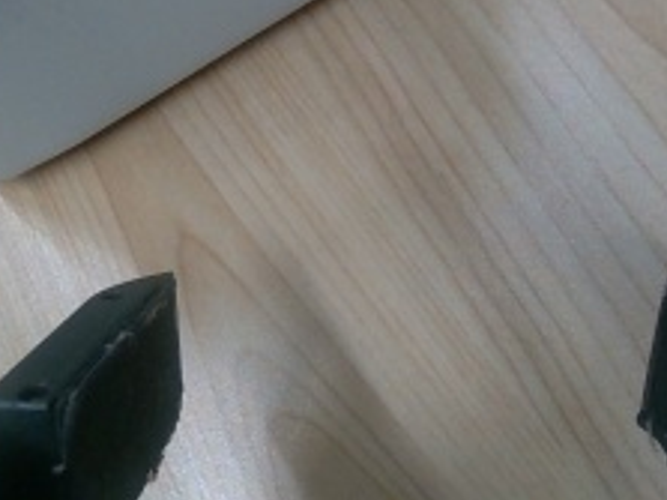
1. distance camera the point at <506, 178>
14.1 cm
2. How much distance separates the camera from the point at <408, 187>?
14.4 cm
3. Tell me how far into the scene the point at <489, 43> sits, measured from the camera.
15.3 cm
4. Where along the depth axis is the point at <524, 58>, counting from the camera?
15.0 cm
